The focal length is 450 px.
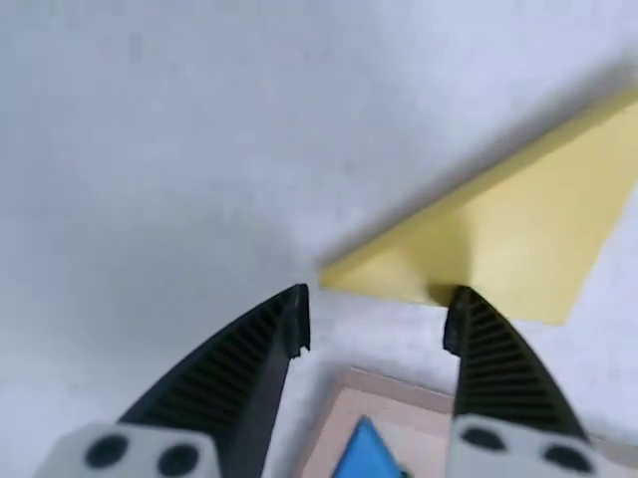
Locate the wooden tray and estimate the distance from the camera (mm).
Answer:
(334, 408), 167 mm

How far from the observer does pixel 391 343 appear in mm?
166

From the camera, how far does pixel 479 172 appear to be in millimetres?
138

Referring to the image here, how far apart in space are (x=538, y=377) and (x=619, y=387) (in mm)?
100

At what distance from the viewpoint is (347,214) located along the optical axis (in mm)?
146

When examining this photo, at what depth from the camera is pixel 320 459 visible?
0.176 metres

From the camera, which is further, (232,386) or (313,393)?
(313,393)

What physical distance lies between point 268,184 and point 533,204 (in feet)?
0.262

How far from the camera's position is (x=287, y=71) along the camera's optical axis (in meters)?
0.132

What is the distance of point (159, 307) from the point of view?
0.164 m

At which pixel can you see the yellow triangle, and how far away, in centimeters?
(518, 239), 13.7 centimeters

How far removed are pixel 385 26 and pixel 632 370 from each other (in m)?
0.145

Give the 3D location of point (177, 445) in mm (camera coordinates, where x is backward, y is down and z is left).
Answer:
(-76, 36, 23)

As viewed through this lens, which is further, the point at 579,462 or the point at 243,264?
the point at 243,264

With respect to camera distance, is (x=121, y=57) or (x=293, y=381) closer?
(x=121, y=57)

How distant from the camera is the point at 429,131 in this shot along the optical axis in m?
0.135

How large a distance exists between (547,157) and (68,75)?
13.9cm

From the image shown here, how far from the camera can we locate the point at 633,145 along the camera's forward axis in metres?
0.124

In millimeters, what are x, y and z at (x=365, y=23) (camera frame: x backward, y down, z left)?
(-125, -58, -14)
